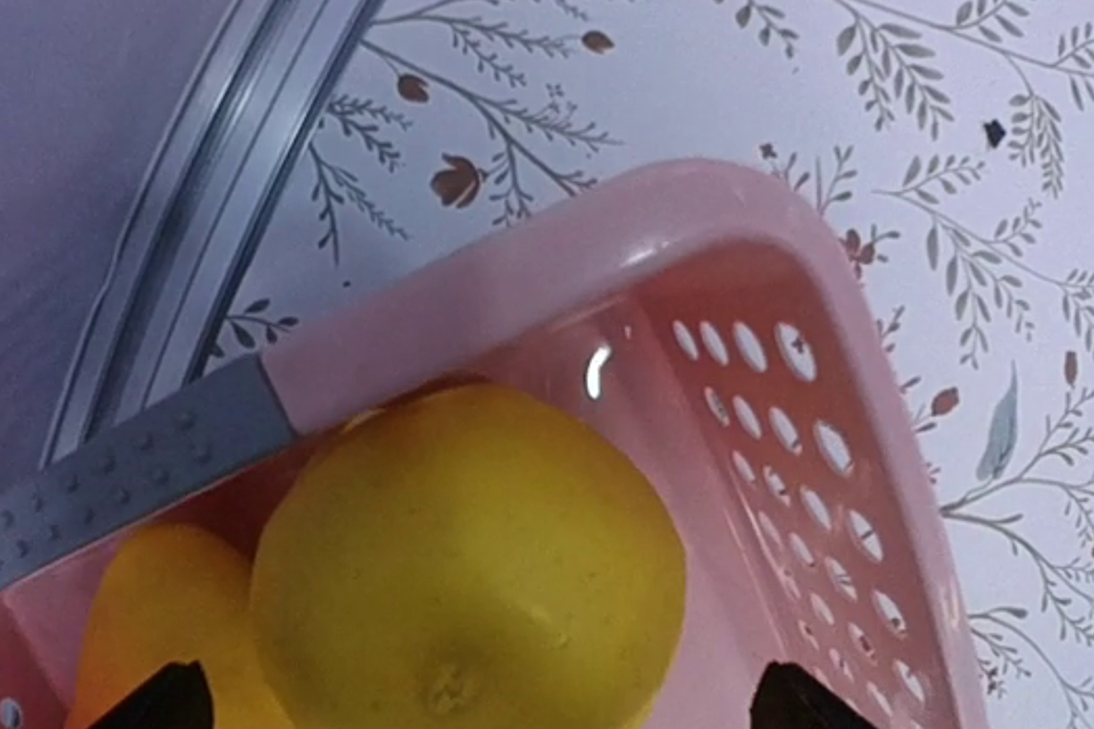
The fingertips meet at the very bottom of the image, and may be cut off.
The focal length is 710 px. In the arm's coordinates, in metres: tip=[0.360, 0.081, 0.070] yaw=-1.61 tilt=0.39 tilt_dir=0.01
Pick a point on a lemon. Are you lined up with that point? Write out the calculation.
Lemon: pixel (469, 588)
Spot straight below the gripper: (481, 707)
Offset right in the picture ≈ -0.002 m
Offset up in the picture ≈ 0.022 m
Picture right, in the arm's axes = (cos(yaw), sin(yaw)) = (cos(-1.61), sin(-1.61)) = (-0.039, -0.999)
Picture up, in the arm's axes = (-sin(yaw), cos(yaw)) = (0.999, -0.039)
Move = offset right × picture right + offset up × picture up = -0.002 × (-0.039, -0.999) + 0.022 × (0.999, -0.039) = (0.022, 0.001) m
Target = tip + move = (0.360, 0.081) + (0.022, 0.001) = (0.382, 0.082) m
Distance to move = √(0.022² + 0.001²) = 0.022 m
Lined up (within 0.02 m)? 0.022 ≥ 0.02, so no
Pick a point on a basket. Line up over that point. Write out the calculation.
Basket: pixel (765, 425)
Spot straight below the gripper: (481, 707)
Offset right in the picture ≈ 0.048 m
Offset up in the picture ≈ 0.038 m
Picture right, in the arm's axes = (cos(yaw), sin(yaw)) = (cos(-1.61), sin(-1.61)) = (-0.039, -0.999)
Picture up, in the arm's axes = (-sin(yaw), cos(yaw)) = (0.999, -0.039)
Move = offset right × picture right + offset up × picture up = 0.048 × (-0.039, -0.999) + 0.038 × (0.999, -0.039) = (0.036, -0.049) m
Target = tip + move = (0.360, 0.081) + (0.036, -0.049) = (0.396, 0.032) m
Distance to move = √(0.036² + (-0.049)²) = 0.061 m
Lined up already (within 0.02 m)? 0.061 ≥ 0.02, so no
